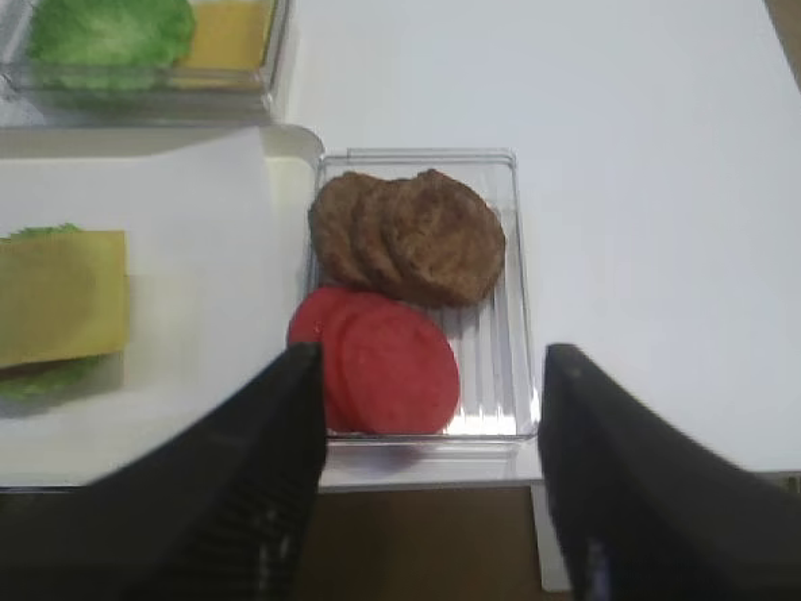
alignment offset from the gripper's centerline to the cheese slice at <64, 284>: left by 0.221 m, down by 0.094 m
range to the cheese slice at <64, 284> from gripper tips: 0.355 m
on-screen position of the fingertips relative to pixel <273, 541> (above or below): above
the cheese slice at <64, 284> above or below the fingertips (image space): above
